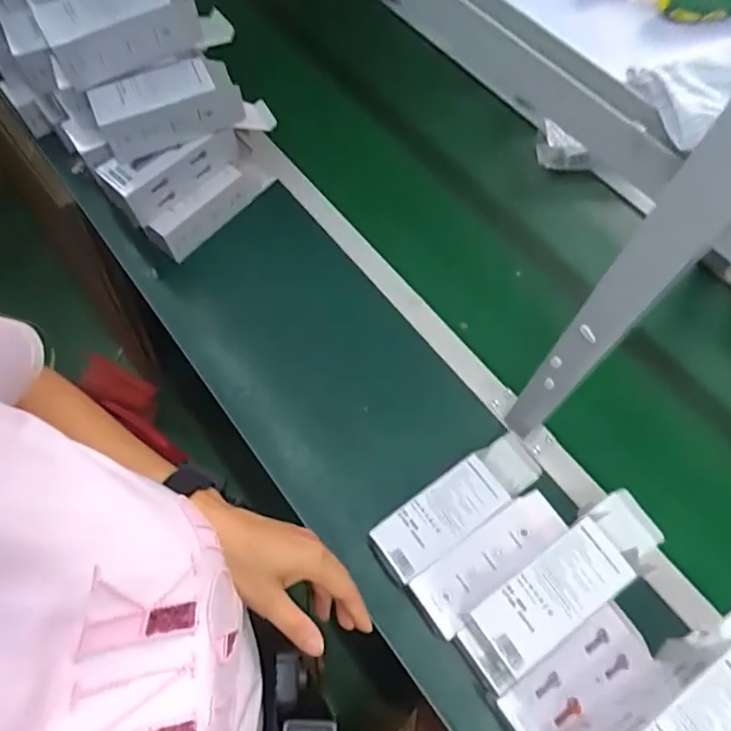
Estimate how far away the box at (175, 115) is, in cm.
76.3
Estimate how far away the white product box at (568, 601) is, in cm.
59.5
